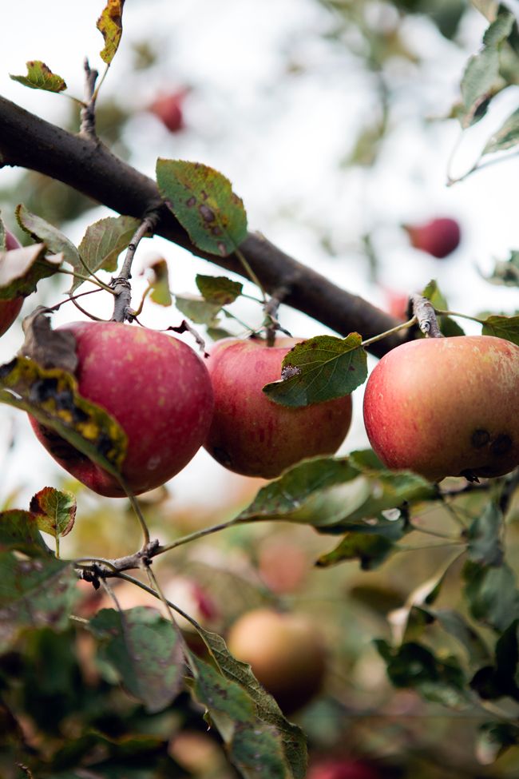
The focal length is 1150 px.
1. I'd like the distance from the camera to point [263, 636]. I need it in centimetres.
102.2
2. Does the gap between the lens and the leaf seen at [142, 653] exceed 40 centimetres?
yes
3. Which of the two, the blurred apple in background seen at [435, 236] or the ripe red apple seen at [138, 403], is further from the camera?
blurred apple in background
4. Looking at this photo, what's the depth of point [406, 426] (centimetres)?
53.6
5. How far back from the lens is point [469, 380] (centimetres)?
52.7
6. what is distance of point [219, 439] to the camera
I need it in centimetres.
60.0
